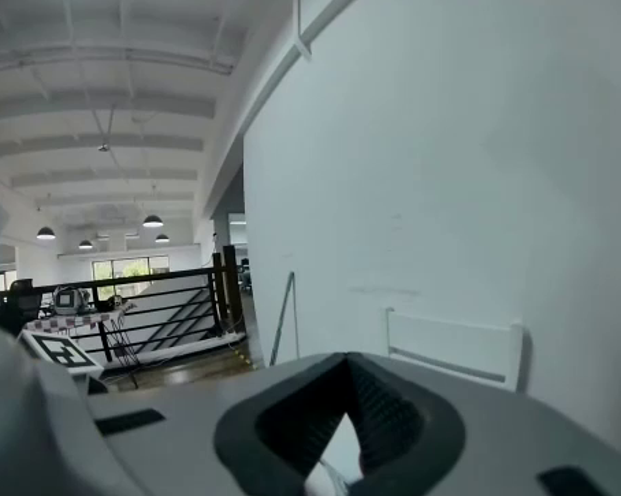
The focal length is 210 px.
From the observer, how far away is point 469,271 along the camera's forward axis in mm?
350

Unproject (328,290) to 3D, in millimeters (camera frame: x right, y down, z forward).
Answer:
(68, 162, 776)

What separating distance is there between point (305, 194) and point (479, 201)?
0.679 metres

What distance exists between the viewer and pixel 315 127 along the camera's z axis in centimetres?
80.9

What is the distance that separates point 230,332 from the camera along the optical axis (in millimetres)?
2657

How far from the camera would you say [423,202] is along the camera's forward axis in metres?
0.438

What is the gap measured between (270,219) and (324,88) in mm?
755

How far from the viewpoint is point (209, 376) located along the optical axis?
177.3cm

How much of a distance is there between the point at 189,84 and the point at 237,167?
1.829 m

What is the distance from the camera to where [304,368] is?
0.091 meters

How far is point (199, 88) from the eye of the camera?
8.762ft

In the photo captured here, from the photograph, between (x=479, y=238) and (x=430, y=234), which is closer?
(x=479, y=238)

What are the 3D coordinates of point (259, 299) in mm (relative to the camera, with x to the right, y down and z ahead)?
(-380, 377, 1505)

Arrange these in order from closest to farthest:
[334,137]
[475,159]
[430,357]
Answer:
[475,159] < [430,357] < [334,137]

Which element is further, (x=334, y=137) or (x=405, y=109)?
(x=334, y=137)

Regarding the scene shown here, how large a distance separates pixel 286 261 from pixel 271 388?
3.293 ft

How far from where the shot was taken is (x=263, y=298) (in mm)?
1430

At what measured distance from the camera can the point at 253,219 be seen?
59.08 inches

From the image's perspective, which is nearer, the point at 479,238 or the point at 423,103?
the point at 479,238

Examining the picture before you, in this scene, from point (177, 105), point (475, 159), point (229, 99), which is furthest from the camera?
point (177, 105)

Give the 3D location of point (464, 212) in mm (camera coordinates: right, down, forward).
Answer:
(319, -77, 355)

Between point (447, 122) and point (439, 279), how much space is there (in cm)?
37.1

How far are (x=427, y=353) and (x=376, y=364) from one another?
0.451 metres
